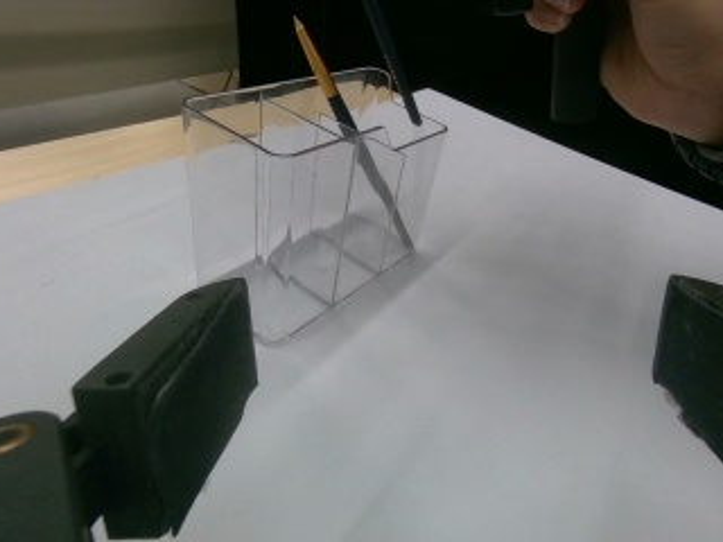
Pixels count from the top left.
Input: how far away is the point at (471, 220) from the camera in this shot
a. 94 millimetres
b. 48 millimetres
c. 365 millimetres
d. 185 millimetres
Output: c. 365 millimetres
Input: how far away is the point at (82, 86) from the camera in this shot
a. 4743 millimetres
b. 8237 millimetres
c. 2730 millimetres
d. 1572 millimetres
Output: d. 1572 millimetres
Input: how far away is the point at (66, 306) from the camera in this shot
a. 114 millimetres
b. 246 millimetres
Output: b. 246 millimetres
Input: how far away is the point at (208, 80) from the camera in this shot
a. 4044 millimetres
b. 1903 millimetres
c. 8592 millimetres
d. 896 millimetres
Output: b. 1903 millimetres
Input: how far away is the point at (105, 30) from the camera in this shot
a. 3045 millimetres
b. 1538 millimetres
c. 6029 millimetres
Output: b. 1538 millimetres
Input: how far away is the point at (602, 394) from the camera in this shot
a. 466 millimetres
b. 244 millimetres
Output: b. 244 millimetres
